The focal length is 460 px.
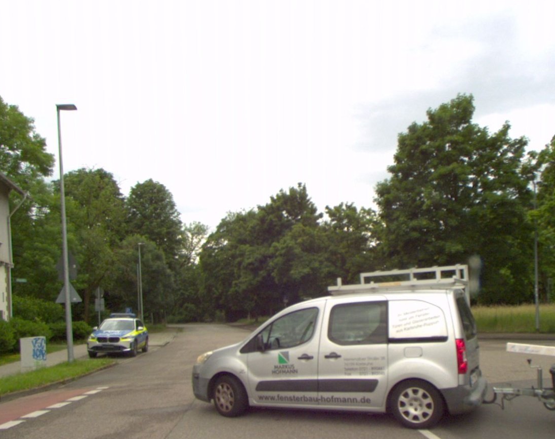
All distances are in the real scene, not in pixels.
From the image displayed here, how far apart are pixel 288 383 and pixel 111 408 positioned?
4.16 metres

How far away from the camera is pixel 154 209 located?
6321 cm

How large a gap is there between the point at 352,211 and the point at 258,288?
14.6 m

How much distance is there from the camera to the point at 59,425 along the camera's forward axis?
7.01m

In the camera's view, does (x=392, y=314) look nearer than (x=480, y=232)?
Yes

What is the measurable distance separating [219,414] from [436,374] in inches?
126

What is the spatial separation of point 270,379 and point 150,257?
48.2 m

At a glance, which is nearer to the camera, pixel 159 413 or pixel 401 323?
pixel 401 323

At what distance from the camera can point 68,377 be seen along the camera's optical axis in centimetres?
1230

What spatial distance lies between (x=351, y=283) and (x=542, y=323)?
584 inches

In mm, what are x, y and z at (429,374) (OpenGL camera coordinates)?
(1768, -1769, -4982)

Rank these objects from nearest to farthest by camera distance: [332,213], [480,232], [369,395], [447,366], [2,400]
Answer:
[447,366] < [369,395] < [2,400] < [480,232] < [332,213]

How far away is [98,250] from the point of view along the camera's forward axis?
1486 inches

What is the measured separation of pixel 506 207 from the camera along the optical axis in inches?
822

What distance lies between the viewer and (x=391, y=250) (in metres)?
25.9

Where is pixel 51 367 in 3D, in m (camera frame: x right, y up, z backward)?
(-7.73, -5.09, -15.52)

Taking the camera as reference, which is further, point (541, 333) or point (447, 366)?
point (541, 333)

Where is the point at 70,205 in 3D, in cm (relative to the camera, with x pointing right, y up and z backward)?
(-1879, 92, -4427)

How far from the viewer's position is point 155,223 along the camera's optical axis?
62.2 meters

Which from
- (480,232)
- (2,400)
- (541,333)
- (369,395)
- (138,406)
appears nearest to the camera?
(369,395)

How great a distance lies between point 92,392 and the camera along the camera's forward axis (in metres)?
10.2

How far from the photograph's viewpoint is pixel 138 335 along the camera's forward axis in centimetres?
1935

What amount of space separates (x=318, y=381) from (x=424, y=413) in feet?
4.47
